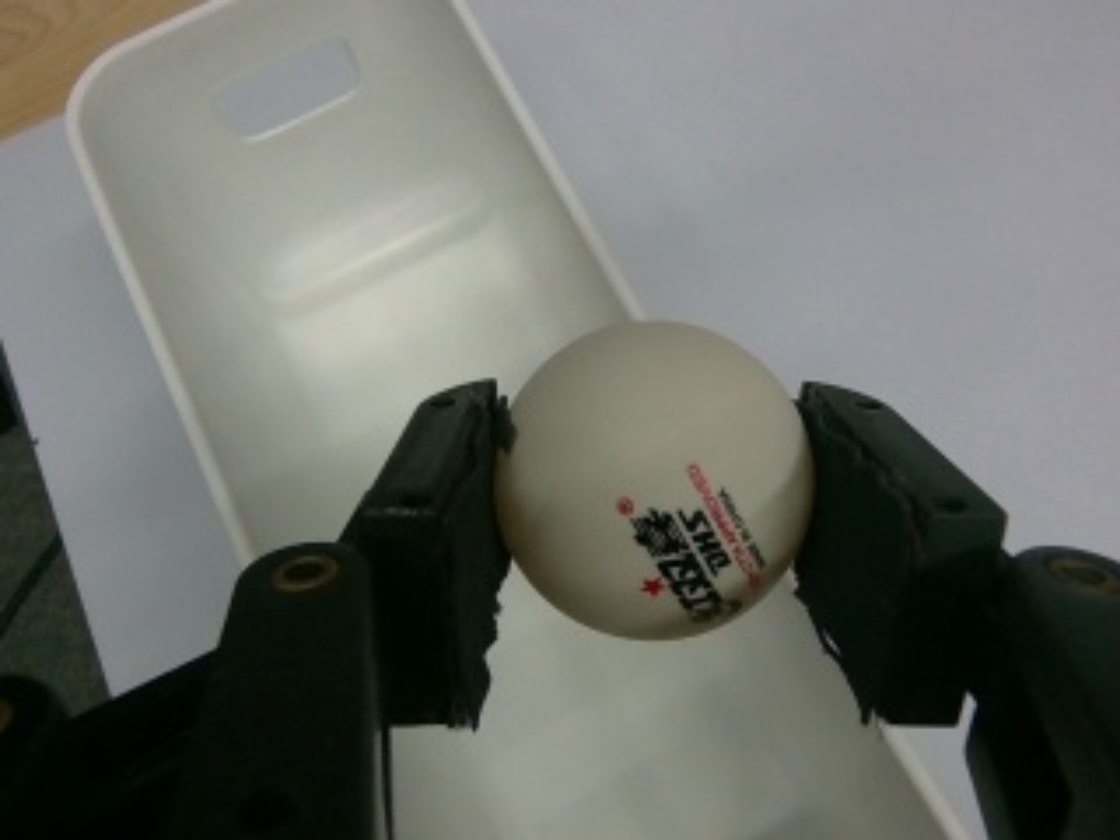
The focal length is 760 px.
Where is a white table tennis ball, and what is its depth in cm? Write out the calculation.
Location: (659, 477)
Edge pixels: (498, 481), (813, 481)
Size in the image = 813 − 498 = 315 px
Actual size ≈ 3.8 cm
Depth = focal length × actual size ÷ size in the image = 760 × 3.8 ÷ 315 = 9.2 cm
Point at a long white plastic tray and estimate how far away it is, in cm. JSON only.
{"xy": [309, 246], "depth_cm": 26.0}
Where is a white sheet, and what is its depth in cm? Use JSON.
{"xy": [1065, 211], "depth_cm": 25.4}
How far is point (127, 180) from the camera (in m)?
0.19
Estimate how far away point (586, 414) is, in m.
0.09
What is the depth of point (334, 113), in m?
0.22
